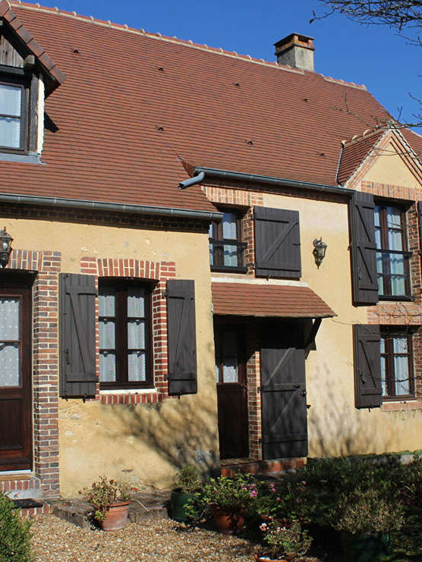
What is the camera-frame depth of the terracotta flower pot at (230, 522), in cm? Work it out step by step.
Opposite edges: (212, 517), (245, 517)
Physical span parallel to the image plane ≈ 33.7 cm
Apparent span = 245 - 212 = 33 px
Focal length ≈ 760 px
Depth = focal length × physical span / apparent span = 760 × 33.7 / 33 = 776.1 cm
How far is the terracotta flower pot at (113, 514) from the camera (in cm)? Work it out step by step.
Opposite edges: (115, 504), (115, 530)
Physical span parallel to the image plane ≈ 27.4 cm
Apparent span = 530 - 504 = 26 px
Depth = focal length × physical span / apparent span = 760 × 27.4 / 26 = 800.9 cm
